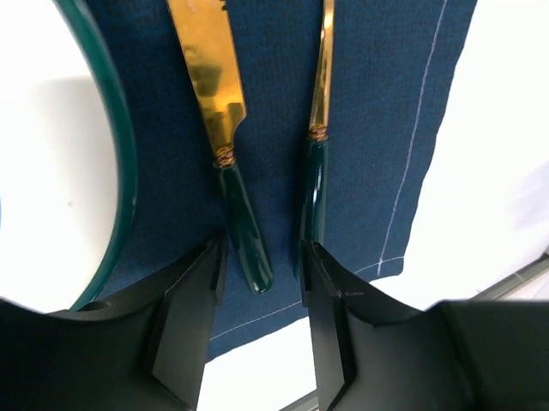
which is deeper pixel column 105, row 366 or pixel column 35, row 235
Tell me briefly. -> The more distant is pixel column 35, row 235.
Guess how far pixel column 214, row 184 is from the lens. Tell me briefly. -> About 12.9 centimeters.
Give me the depth of pixel column 110, row 314. Tell me briefly. -> Looks like 6.5 centimeters.
Which is nearer to us in this shot, pixel column 15, row 116 or pixel column 168, row 117? Tell me briefly. -> It looks like pixel column 15, row 116 is nearer.
What distance is pixel column 334, row 271 from the camera at? Tell me briefly. -> About 10.3 centimeters from the camera.
Length of the straight line joining pixel column 334, row 271 and pixel column 214, row 184? Tell me briefly. -> About 5.6 centimeters apart.
